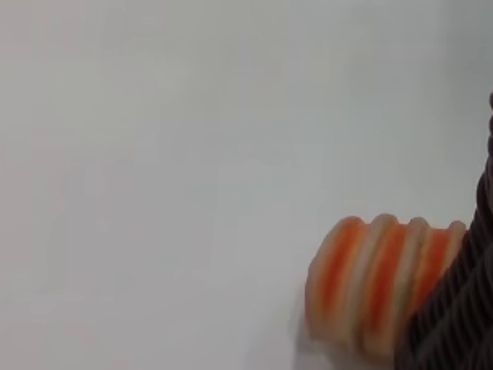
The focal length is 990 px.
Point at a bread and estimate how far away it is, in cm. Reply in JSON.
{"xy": [383, 281], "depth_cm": 35.2}
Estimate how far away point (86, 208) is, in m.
0.454
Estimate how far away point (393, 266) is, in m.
0.355
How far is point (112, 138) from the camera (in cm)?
48.5
